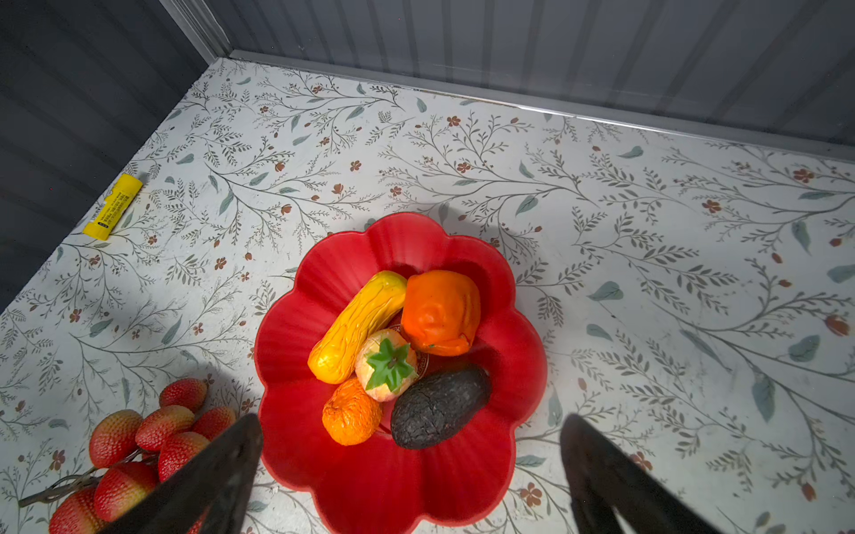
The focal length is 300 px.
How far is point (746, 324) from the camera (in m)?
0.26
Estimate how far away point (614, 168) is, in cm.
34.1
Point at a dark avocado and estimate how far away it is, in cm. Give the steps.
Pixel: (440, 406)
Edges: (395, 442), (483, 368)
Span in the image = √((483 - 395)² + (442 - 368)²) = 115 px
Actual span ≈ 9.0 cm
Depth = focal length · actual span / span in the image = 300 · 9.0 / 115 = 23.5 cm
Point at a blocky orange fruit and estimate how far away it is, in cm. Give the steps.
Pixel: (440, 312)
Edges: (434, 355), (448, 271)
Span in the image = √((448 - 434)² + (355 - 271)²) = 85 px
Actual span ≈ 7.0 cm
Depth = focal length · actual span / span in the image = 300 · 7.0 / 85 = 24.7 cm
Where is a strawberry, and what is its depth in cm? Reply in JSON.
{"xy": [386, 365], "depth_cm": 23.3}
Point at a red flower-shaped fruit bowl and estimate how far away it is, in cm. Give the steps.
Pixel: (417, 485)
Edges: (262, 384), (546, 361)
Span in the image = √((546 - 262)² + (384 - 361)²) = 285 px
Actual span ≈ 24.1 cm
Depth = focal length · actual span / span in the image = 300 · 24.1 / 285 = 25.4 cm
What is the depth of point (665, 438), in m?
0.24
